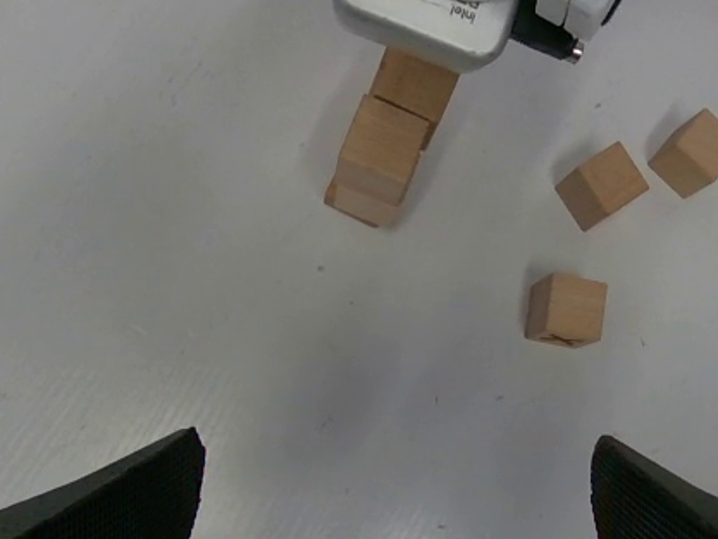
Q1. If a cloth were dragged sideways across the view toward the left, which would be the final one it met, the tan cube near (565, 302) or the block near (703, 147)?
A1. The tan cube.

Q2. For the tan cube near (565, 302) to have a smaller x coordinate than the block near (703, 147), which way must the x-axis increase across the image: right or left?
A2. Right.

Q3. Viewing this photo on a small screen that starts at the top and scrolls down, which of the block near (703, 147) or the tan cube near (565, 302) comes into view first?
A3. The block.

